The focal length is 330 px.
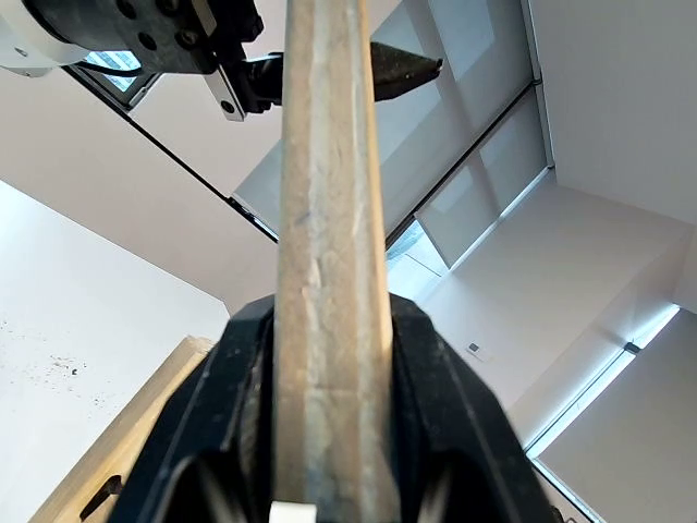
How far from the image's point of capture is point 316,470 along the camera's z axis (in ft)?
0.20

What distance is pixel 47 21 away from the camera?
16.1 cm

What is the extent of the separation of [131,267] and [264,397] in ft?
2.60

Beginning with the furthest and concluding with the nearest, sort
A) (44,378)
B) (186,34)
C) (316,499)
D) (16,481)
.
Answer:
(44,378), (16,481), (186,34), (316,499)

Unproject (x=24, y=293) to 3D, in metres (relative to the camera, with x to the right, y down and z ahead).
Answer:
(-0.430, 0.018, 0.443)

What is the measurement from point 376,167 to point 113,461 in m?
0.19

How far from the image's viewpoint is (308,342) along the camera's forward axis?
6.7 centimetres

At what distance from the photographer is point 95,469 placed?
16.3cm

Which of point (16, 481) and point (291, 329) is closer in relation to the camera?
point (291, 329)

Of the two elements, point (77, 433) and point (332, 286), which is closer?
point (332, 286)

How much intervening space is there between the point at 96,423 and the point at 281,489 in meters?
0.43

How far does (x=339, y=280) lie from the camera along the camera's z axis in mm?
71

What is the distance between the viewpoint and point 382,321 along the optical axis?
0.07 m

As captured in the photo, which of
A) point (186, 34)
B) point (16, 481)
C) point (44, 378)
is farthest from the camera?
point (44, 378)

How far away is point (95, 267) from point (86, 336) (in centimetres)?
21.2

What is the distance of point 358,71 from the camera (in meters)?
0.09

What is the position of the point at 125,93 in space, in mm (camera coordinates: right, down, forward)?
(-713, -616, 1087)

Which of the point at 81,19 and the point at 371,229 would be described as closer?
the point at 371,229

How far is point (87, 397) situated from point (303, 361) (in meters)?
0.46

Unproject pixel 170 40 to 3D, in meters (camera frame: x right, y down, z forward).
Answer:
(-0.082, -0.115, 0.158)

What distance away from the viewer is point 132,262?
750mm

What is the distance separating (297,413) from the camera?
0.210ft
